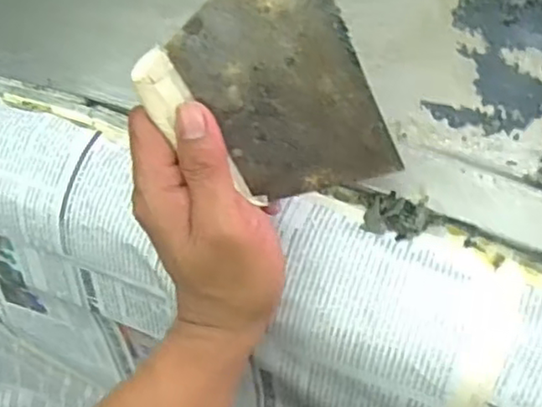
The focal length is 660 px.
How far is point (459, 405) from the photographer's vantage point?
36.6cm

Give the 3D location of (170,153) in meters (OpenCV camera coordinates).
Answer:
(-0.048, -0.024, 0.323)

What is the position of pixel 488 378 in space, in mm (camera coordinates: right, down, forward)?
(119, 95, 354)

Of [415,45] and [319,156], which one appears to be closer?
[319,156]

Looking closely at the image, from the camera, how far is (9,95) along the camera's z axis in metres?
0.481

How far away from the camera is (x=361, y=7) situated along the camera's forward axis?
42.5 cm

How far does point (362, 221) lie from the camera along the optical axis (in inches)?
15.54

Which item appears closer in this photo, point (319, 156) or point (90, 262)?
point (319, 156)

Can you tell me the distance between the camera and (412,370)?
0.371 m

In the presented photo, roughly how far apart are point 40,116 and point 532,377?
353 mm

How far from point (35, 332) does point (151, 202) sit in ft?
1.019

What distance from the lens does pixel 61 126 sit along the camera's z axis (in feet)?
1.488

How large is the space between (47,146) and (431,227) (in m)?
0.255

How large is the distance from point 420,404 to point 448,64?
0.674 ft

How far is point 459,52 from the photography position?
401 millimetres

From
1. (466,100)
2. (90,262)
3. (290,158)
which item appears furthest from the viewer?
(90,262)

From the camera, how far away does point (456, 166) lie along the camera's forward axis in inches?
15.17

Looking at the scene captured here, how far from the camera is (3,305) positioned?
1.853 feet

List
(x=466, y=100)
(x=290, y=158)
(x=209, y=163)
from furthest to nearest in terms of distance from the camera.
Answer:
(x=466, y=100), (x=290, y=158), (x=209, y=163)

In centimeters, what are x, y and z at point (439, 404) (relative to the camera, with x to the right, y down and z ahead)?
(9.6, 11.5, 37.3)

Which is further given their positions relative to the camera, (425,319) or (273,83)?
(425,319)

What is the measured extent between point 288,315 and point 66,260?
0.536 feet

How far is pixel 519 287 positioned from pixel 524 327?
0.024m
